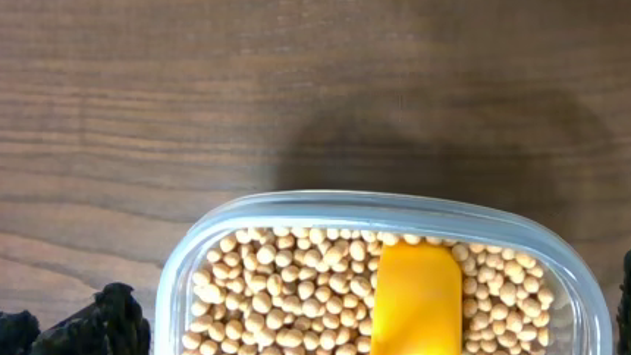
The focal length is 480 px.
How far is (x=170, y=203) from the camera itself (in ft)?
0.84

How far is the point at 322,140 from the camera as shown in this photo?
0.23 meters

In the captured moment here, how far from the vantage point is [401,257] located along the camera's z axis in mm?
175

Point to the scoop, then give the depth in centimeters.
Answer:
(414,323), 16.6 centimeters

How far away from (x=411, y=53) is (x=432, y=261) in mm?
100

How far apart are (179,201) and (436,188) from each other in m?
0.13

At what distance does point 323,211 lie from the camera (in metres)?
0.17

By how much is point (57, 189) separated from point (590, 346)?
26.2 centimetres

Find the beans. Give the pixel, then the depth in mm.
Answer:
(282,316), 183 mm

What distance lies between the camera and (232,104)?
0.24m

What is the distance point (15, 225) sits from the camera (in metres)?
0.28

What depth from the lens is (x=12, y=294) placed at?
0.28 metres

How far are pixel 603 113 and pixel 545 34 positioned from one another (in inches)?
1.79

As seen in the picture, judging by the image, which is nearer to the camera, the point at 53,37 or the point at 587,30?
the point at 587,30

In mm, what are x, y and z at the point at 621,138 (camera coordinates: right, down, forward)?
(141, -17, 204)

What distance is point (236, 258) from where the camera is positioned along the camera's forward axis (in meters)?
0.18

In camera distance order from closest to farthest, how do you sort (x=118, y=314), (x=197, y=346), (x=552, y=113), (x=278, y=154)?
(x=118, y=314)
(x=197, y=346)
(x=552, y=113)
(x=278, y=154)

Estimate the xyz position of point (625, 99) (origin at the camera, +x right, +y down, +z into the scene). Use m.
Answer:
(0.142, -0.035, 0.201)

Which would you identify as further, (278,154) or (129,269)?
(129,269)
